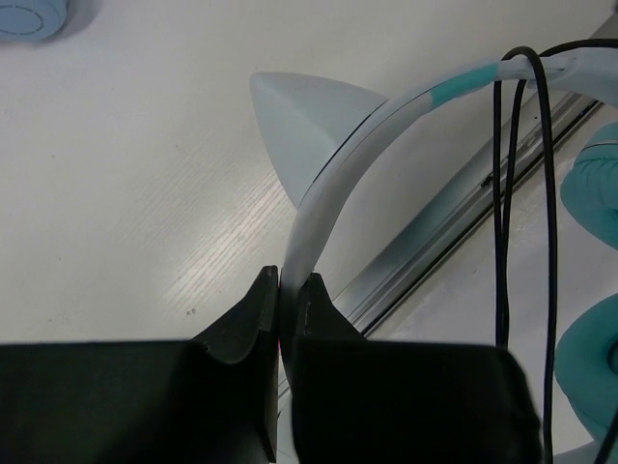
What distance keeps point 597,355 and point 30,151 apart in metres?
0.415

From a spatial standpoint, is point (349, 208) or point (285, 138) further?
point (349, 208)

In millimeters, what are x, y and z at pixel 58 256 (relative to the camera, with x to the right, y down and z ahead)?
(-223, 19, 334)

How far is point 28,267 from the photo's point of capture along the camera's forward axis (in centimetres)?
33.7

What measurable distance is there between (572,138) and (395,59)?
155mm

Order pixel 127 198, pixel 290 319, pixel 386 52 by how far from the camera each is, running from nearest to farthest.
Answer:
pixel 290 319 → pixel 386 52 → pixel 127 198

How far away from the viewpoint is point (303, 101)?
0.130 meters

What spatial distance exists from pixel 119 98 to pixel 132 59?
33mm

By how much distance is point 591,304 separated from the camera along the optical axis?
313 mm

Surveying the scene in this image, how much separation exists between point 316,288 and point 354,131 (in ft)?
0.169

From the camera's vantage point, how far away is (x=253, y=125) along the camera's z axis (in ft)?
1.025

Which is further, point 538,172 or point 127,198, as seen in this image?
point 127,198

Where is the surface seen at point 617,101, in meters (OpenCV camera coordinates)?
(0.101, -0.044, 0.123)

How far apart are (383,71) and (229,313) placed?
26.7 centimetres

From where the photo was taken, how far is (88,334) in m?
0.342

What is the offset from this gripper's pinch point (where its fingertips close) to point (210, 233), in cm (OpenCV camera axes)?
(-7.8, -1.8, 17.6)

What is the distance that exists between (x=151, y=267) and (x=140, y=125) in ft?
0.398

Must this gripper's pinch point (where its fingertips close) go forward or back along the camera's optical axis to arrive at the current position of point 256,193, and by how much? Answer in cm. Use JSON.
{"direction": "forward", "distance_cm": 17.0}

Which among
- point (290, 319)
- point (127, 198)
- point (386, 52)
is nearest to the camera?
point (290, 319)

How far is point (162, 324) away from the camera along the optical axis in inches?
13.28

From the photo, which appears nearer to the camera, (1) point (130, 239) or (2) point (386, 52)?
(2) point (386, 52)

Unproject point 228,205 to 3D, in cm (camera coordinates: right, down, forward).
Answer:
(-6.8, -2.5, 32.2)

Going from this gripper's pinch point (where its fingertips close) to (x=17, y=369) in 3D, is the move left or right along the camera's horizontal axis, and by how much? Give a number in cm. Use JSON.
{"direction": "left", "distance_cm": 2.0}

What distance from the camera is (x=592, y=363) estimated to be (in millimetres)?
152

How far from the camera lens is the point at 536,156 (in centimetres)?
30.5

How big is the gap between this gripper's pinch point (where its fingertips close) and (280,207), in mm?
176

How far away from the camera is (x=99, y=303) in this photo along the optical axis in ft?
1.108
